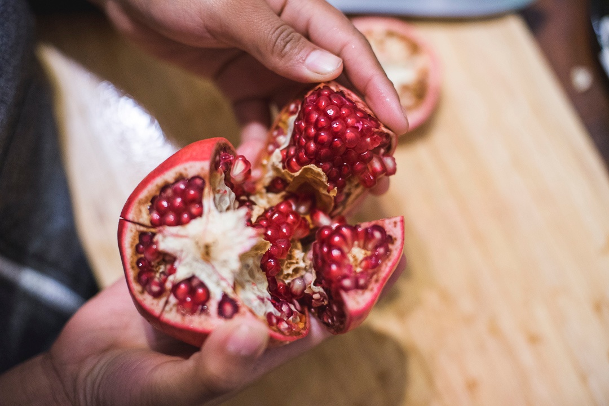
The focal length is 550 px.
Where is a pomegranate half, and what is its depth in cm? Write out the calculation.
Pixel: (264, 227)
Edges: (130, 292), (393, 166)
Span in the image = √((393 − 130)² + (292 − 166)²) = 292 px
Real span ≈ 11.8 cm
Distance from the camera = focal length × real span / span in the image = 550 × 11.8 / 292 = 22.2 cm
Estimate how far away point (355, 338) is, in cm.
30.3
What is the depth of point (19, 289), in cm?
30.7
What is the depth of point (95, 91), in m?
0.35
